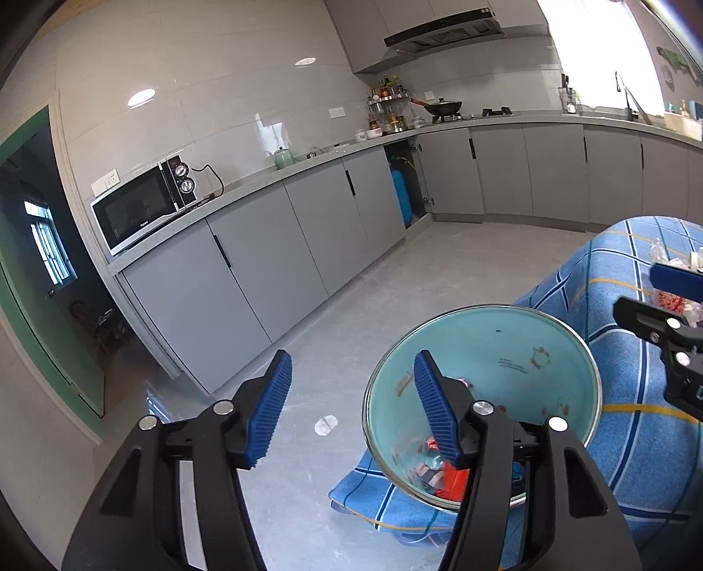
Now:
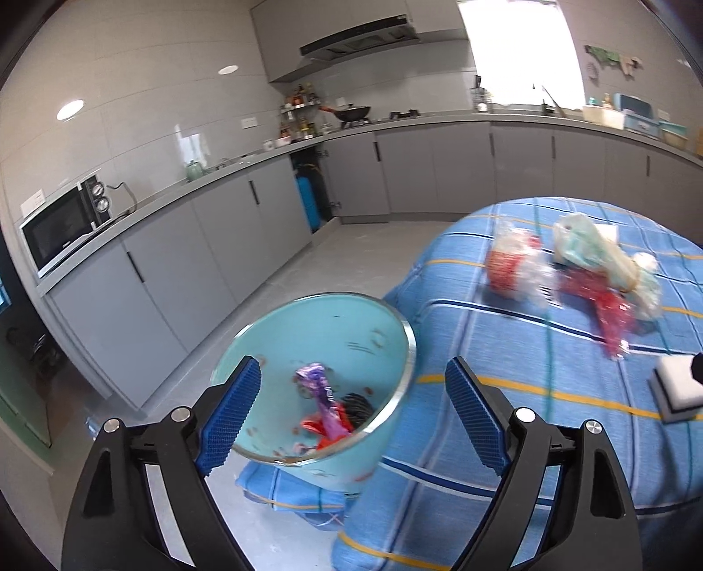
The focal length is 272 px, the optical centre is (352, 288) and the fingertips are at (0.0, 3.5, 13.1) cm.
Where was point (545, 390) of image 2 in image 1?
out of view
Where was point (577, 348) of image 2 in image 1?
out of view
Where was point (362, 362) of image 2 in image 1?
[506, 380]
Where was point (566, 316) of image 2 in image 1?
out of view
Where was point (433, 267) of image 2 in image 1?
[597, 286]
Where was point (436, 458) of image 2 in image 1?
[618, 486]
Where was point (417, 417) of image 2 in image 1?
[603, 447]
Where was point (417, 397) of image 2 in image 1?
[601, 426]
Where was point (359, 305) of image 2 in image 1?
[530, 321]
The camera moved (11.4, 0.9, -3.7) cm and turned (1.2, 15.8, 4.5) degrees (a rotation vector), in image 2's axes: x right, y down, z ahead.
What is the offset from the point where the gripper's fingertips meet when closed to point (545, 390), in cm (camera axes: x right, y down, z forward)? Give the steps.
Match in image 1: out of view, so can't triangulate
Depth by eye ≈ 14.6 cm
Right of the camera ≈ 13.7 cm
Down from the camera ≈ 7.2 cm
Offset = (right, down, depth) - fingertips = (13.7, 7.2, 14.6) - (0.0, 3.5, 13.1) = (13.7, 3.7, 1.5) cm
Between the fingers? no
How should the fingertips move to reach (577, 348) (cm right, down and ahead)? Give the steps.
Match in image 1: out of view, so can't triangulate
Depth by eye ≈ 16.7 cm
Right of the camera ≈ 19.2 cm
Down from the camera ≈ 5.1 cm
Offset = (right, down, depth) - fingertips = (19.2, 5.1, 16.7) - (0.0, 3.5, 13.1) = (19.2, 1.6, 3.6) cm
Between the fingers? no
